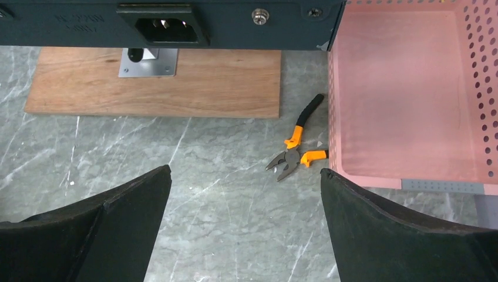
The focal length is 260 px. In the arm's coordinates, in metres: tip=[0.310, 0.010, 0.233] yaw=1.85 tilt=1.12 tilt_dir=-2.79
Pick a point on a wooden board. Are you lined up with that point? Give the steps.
Wooden board: at (224, 85)
Where the gripper would land, going straight down: (274, 190)
Offset right in the picture: about -0.074 m
Offset up in the picture: about 0.161 m
Picture right, in the arm's axes = (cos(yaw), sin(yaw)) = (cos(1.85), sin(1.85)) = (-0.276, 0.961)
Picture up, in the arm's axes = (-sin(yaw), cos(yaw)) = (-0.961, -0.276)
Move = offset right * picture right + offset up * picture up = -0.074 * (-0.276, 0.961) + 0.161 * (-0.961, -0.276) = (-0.134, -0.116) m
Target = tip + move = (0.310, 0.010) + (-0.134, -0.116) = (0.176, -0.106) m
Distance to move = sqrt((-0.134)^2 + (-0.116)^2) = 0.177 m
Lined up (within 0.02 m)? 0.177 >= 0.02, so no
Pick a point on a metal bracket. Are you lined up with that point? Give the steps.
Metal bracket: at (156, 64)
Where the gripper would land, going straight down: (274, 190)
Offset right in the picture: about -0.188 m
Offset up in the picture: about 0.203 m
Picture right, in the arm's axes = (cos(yaw), sin(yaw)) = (cos(1.85), sin(1.85)) = (-0.276, 0.961)
Picture up, in the arm's axes = (-sin(yaw), cos(yaw)) = (-0.961, -0.276)
Move = offset right * picture right + offset up * picture up = -0.188 * (-0.276, 0.961) + 0.203 * (-0.961, -0.276) = (-0.143, -0.237) m
Target = tip + move = (0.310, 0.010) + (-0.143, -0.237) = (0.167, -0.227) m
Distance to move = sqrt((-0.143)^2 + (-0.237)^2) = 0.277 m
Lined up (within 0.02 m)? 0.277 >= 0.02, so no
